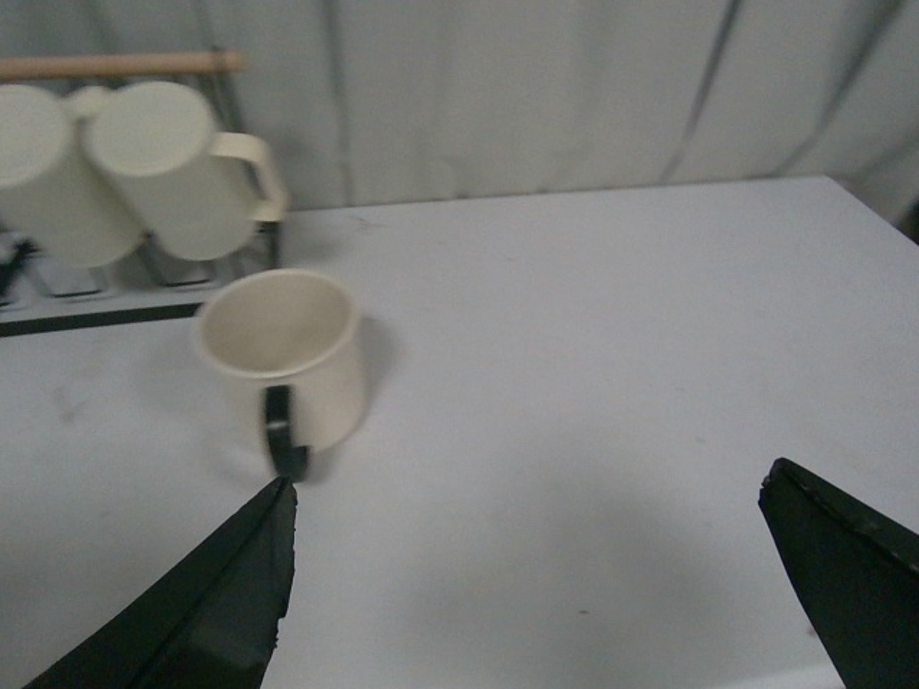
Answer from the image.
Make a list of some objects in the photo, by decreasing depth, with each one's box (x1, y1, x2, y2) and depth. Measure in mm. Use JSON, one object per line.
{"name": "dish rack", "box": [0, 49, 281, 337], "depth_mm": 465}
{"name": "white mug", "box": [194, 268, 366, 478], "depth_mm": 410}
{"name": "white mug", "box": [83, 82, 287, 260], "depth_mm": 366}
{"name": "white mug", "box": [0, 85, 144, 267], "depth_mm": 338}

